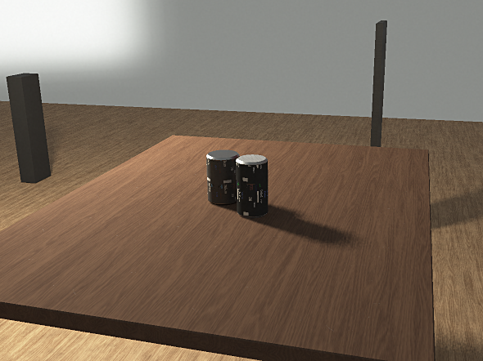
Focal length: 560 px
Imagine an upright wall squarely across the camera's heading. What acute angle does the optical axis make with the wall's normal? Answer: 18°
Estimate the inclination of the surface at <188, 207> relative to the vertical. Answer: 90°
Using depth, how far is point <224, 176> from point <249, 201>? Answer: 9.9cm
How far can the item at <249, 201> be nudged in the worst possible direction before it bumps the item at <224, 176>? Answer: 3.5cm
